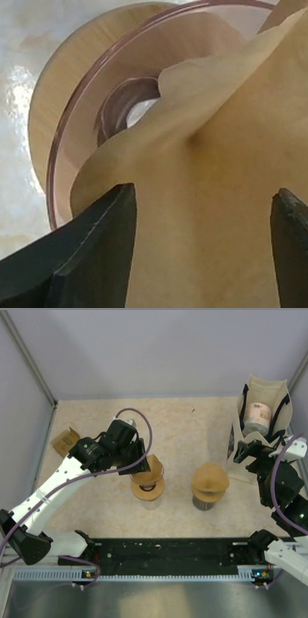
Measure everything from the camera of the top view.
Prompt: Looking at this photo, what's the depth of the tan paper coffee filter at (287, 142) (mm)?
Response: About 158 millimeters from the camera.

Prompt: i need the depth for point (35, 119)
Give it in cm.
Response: 20.2 centimeters.

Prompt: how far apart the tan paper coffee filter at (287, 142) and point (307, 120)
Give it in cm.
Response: Roughly 1.0 centimeters in a straight line.

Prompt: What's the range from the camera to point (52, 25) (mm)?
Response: I'd estimate 329 millimeters.

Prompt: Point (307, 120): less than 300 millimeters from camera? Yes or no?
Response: yes

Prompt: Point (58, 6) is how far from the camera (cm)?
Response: Roughly 32.5 centimeters.

